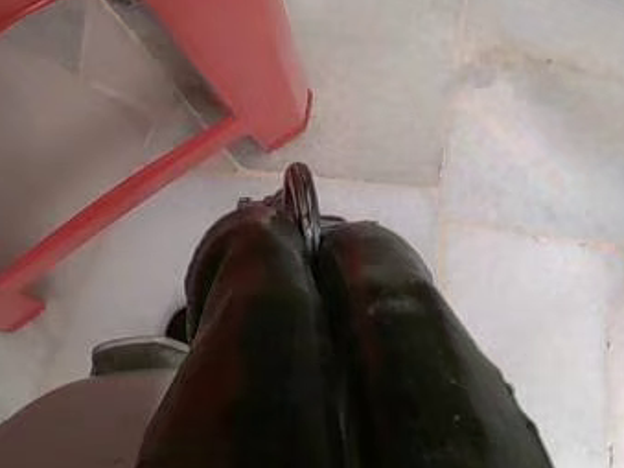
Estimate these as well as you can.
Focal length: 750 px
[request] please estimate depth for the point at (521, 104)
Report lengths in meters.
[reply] 0.658 m
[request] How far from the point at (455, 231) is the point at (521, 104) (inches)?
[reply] 5.0 in
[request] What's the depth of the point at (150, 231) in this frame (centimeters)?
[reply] 63.0 cm
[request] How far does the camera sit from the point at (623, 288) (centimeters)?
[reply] 66.0 cm
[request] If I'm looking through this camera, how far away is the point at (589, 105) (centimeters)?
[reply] 66.2 cm
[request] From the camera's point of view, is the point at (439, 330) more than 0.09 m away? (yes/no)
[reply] No
